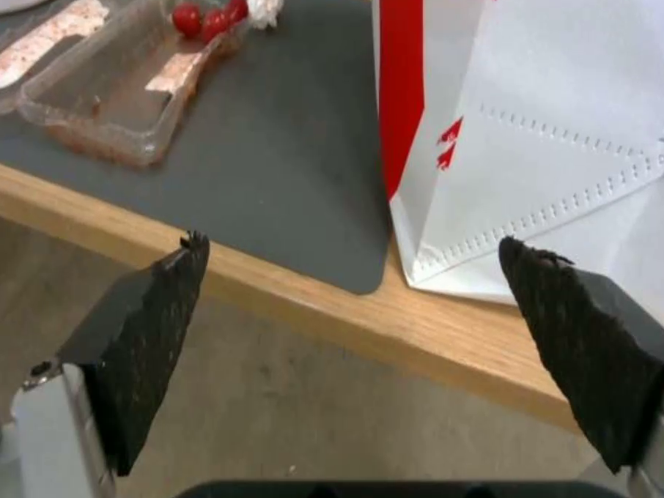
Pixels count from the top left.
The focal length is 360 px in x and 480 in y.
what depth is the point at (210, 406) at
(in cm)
90.8

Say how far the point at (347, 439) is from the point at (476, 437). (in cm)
36.5

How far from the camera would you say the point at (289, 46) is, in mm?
393

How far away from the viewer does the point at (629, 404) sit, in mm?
78

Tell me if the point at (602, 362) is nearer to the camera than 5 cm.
no

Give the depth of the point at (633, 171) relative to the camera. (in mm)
178

